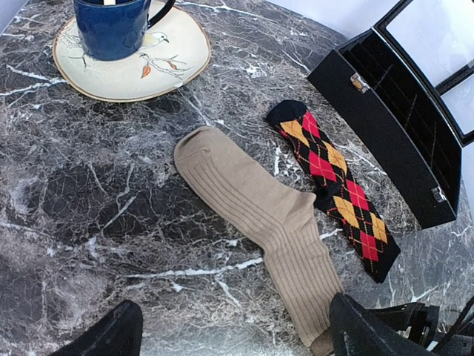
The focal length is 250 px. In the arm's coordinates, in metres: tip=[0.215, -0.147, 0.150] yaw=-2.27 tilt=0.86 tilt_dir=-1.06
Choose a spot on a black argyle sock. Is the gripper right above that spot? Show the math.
Black argyle sock: pixel (335, 189)
Where the gripper would land: (178, 290)
Error right in the image ≈ 0.182 m
Error up in the image ≈ 0.111 m
Image right, in the arm's axes = (cos(yaw), sin(yaw)) = (cos(-2.27), sin(-2.27)) = (-0.644, -0.765)
Image up, in the arm's axes = (-sin(yaw), cos(yaw)) = (0.765, -0.644)
Move = error right × image right + error up × image up = 0.182 × (-0.644, -0.765) + 0.111 × (0.765, -0.644) = (-0.032, -0.211) m
New position = tip + move = (0.215, -0.147) + (-0.032, -0.211) = (0.183, -0.358) m
Distance to move = √((-0.032)² + (-0.211)²) = 0.213 m
Lined up (within 0.02 m)? 0.213 ≥ 0.02, so no
